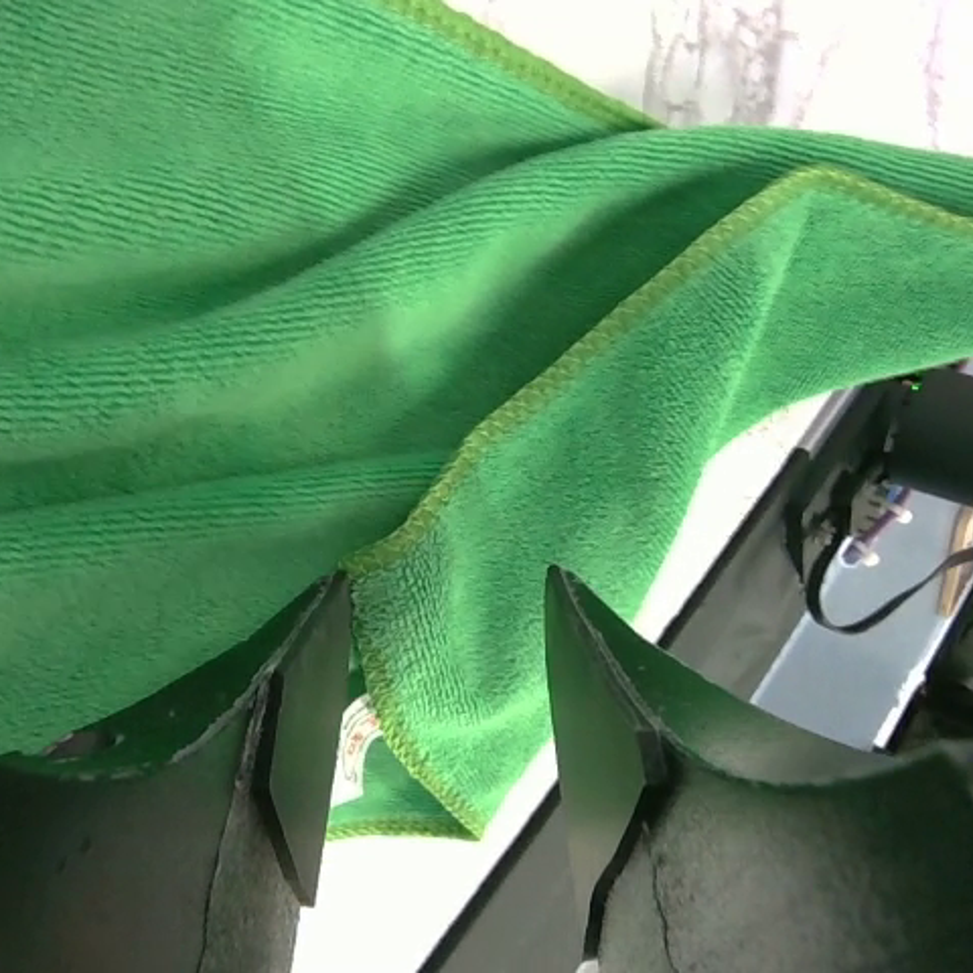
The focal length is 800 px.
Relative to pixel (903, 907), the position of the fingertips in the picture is higher.
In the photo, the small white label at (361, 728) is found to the left of the gripper.
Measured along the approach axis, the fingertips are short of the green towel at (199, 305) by 23 mm.
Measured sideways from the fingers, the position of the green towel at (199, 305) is 39 mm to the left.
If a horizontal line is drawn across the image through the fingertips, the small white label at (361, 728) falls below it.
